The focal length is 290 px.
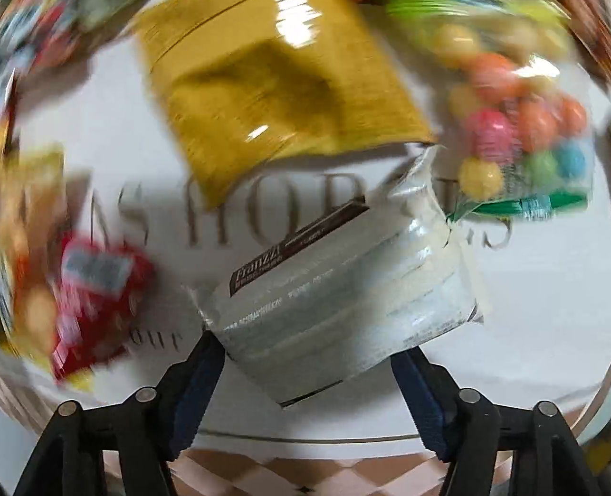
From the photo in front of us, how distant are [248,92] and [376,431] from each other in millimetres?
167

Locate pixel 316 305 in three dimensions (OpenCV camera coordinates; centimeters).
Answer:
(0.3, 1.7, 8.5)

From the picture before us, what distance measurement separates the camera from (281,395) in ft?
0.316

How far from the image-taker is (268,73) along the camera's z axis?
0.271 feet

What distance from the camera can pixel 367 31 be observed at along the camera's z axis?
81 mm

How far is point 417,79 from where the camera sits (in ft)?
0.283

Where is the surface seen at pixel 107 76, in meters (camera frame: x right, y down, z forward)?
(-0.087, -0.076, 0.090)

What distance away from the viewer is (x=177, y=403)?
0.067 m

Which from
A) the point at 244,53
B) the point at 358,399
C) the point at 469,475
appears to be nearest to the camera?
the point at 469,475

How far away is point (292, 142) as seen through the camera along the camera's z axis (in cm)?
8.9

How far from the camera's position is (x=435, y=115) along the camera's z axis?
90 millimetres

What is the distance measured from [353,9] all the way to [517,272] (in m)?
0.124

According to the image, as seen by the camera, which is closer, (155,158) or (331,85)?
(331,85)

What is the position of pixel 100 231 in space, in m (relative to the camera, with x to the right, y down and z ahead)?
(-0.094, -0.008, 0.110)

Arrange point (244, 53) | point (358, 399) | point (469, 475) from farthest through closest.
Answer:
1. point (358, 399)
2. point (244, 53)
3. point (469, 475)

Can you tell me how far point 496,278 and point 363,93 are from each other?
0.090m

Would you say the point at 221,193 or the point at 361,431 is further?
the point at 361,431

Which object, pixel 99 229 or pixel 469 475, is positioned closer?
pixel 469 475

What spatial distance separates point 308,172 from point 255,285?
0.139 ft

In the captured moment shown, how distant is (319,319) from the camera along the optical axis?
0.285ft

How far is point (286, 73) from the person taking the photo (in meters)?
0.082

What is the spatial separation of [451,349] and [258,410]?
0.099 m

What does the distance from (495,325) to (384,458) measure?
105 millimetres
